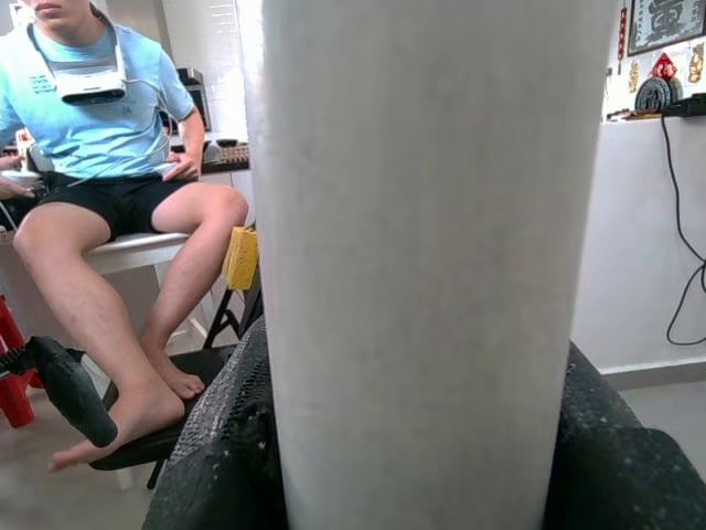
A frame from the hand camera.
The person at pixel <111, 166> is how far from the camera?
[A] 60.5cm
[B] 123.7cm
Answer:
B
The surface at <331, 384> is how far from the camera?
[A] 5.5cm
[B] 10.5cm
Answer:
A
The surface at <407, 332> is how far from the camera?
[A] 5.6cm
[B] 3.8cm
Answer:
A
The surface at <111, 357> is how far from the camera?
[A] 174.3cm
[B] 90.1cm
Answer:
B
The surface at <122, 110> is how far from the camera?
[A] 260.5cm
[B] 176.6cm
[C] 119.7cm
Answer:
C
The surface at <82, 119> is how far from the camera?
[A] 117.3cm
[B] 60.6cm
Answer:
A
